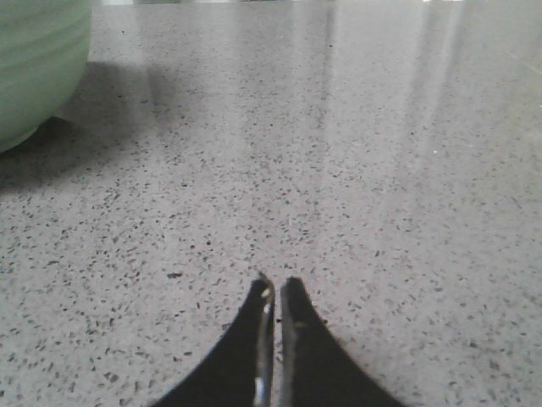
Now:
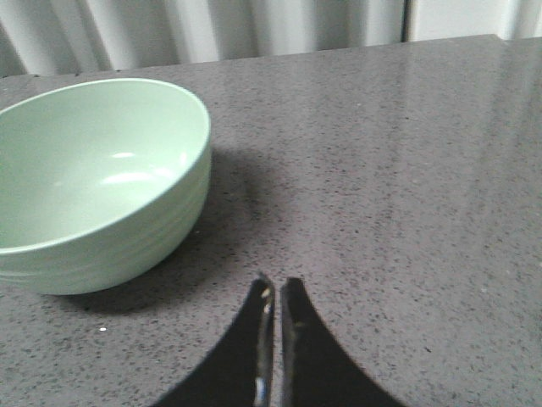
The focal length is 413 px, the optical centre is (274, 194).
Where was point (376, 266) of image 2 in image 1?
[291, 152]
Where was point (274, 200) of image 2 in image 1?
[178, 102]
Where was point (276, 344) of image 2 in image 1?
moved
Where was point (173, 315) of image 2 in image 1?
[24, 198]
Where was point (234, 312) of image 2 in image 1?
[108, 193]
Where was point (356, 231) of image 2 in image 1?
[271, 126]
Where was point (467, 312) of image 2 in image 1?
[392, 185]
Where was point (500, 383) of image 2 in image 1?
[430, 244]
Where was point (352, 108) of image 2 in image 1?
[275, 38]
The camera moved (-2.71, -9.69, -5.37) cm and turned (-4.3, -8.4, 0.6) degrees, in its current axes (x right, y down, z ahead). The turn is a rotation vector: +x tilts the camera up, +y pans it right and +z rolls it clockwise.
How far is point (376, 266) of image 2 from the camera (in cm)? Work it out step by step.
Match in image 1: (291, 152)
Lens distortion: small
With the camera's turn undone = (291, 152) rotated by (4.3, 8.4, -0.6) degrees = (352, 119)
Parallax in y = 119 - 266 = -147 px
Pixels from centre = 119 - 194 = -75 px
Depth = (focal length · move down - pixels from centre · move ahead) / parallax = (413 · (-9.69) - (-75) · (-5.37)) / (-147) = (-4001.97 - 402.75) / (-147) = -4404.72 / (-147) = 30.0 cm
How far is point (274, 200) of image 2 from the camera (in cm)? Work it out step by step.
Match in image 1: (178, 102)
Lens distortion: small
With the camera's turn undone = (178, 102) rotated by (4.3, 8.4, -0.6) degrees = (238, 72)
Parallax in y = 72 - 200 = -128 px
Pixels from centre = 72 - 194 = -122 px
Depth = (focal length · move down - pixels from centre · move ahead) / parallax = (413 · (-9.69) - (-122) · (-5.37)) / (-128) = (-4001.97 - 655.14) / (-128) = -4657.11 / (-128) = 36.4 cm
